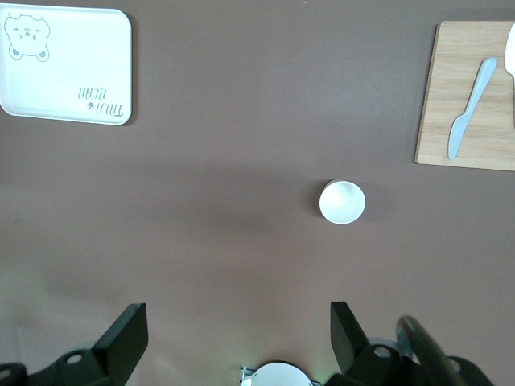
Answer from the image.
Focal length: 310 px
To get to the tray at (x=67, y=55), does the white cup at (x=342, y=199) need to travel up or down in the frame? up
Does the white cup come in wider than 0.05 m? Reply YES or NO. YES
Judging by the photo, is the tray at (x=67, y=55) more to the left or more to the right than the white cup? left
